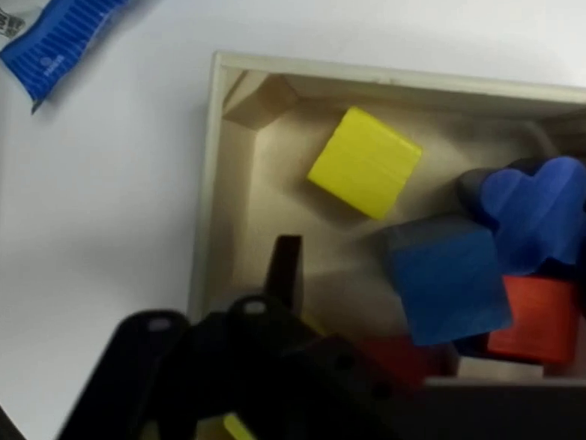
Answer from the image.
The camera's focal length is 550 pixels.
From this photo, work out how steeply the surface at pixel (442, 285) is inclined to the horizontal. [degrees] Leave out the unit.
4

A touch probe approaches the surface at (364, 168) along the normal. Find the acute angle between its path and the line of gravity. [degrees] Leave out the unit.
2

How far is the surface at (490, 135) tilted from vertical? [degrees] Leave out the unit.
87

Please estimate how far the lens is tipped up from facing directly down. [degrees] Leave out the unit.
8

